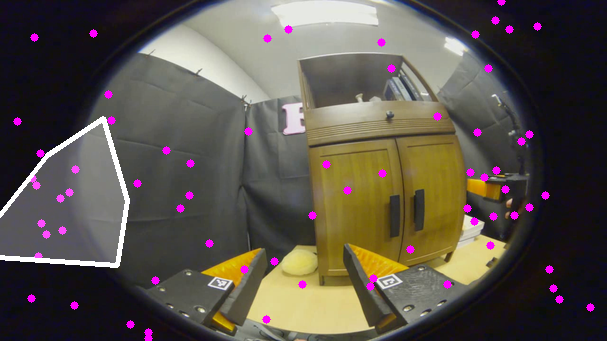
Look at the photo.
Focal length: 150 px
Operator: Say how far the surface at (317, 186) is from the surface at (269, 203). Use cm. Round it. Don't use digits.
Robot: Forty-eight centimetres.
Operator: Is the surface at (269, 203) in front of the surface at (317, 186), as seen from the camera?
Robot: No.
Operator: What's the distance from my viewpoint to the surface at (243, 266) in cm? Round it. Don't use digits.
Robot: Nine centimetres.
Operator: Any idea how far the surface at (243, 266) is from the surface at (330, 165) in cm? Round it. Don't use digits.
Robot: Twenty-eight centimetres.
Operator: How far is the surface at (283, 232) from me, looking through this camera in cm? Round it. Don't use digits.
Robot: Seventy-three centimetres.
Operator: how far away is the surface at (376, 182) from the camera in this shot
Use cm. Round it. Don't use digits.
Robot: Thirty-one centimetres.
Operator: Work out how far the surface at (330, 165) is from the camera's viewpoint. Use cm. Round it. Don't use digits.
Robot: Thirty-three centimetres.
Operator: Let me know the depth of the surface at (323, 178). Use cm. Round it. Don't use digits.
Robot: Thirty-three centimetres.
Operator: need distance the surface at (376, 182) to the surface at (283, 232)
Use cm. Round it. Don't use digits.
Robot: Sixty centimetres.
